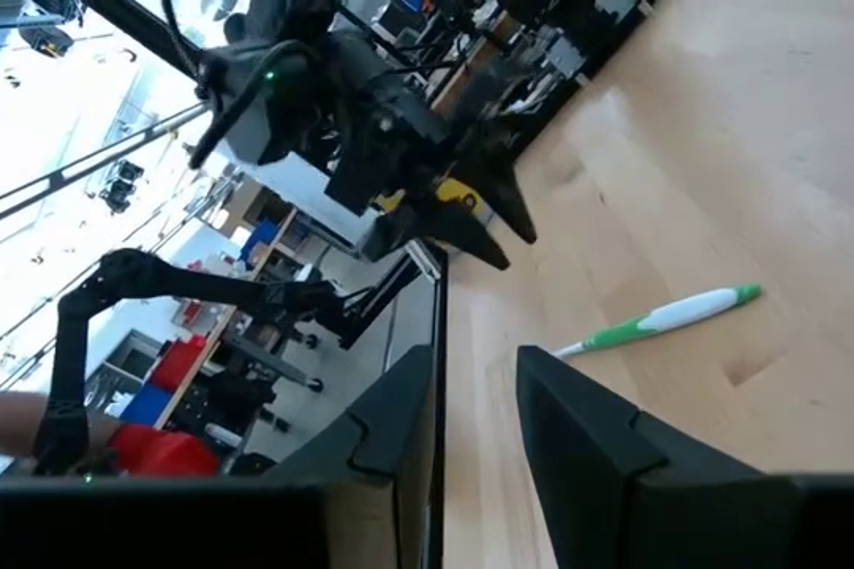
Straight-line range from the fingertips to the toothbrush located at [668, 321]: twenty-four centimetres.
